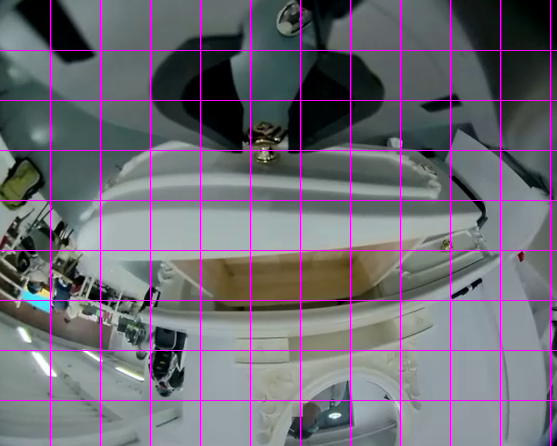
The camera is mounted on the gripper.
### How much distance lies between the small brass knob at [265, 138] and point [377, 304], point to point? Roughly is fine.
30 centimetres

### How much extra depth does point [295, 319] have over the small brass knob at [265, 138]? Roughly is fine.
Looks like 12 centimetres.

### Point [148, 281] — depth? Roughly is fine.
I'd say 213 centimetres.

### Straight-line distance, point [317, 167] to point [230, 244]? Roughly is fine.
Close to 8 centimetres.

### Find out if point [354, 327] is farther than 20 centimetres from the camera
yep

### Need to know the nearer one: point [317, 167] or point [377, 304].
point [317, 167]

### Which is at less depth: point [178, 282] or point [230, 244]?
Point [230, 244] is nearer the lens.

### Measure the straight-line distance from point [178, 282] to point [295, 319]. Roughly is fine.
25 centimetres

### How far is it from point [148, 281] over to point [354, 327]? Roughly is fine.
About 310 centimetres, straight-line.

